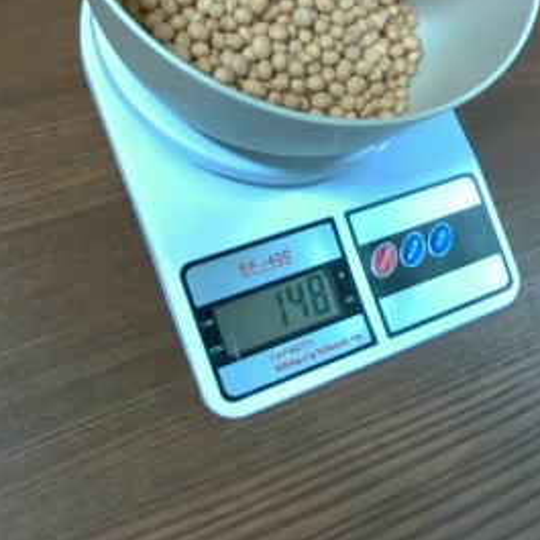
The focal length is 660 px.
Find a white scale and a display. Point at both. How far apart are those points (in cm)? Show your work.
White scale: at (333, 257), depth ≈ 27.1 cm
Display: at (296, 302), depth ≈ 26.3 cm
Offset in the image plane ≈ 2.3 cm
Depth offset = 27.1 − 26.3 = 0.8 cm
Total distance = √(offset in the image plane² + depth offset²) = √(2.3² + 0.8²) = 2.4 cm
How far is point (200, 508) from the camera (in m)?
0.251
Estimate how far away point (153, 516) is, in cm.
24.6
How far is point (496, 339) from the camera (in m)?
0.303
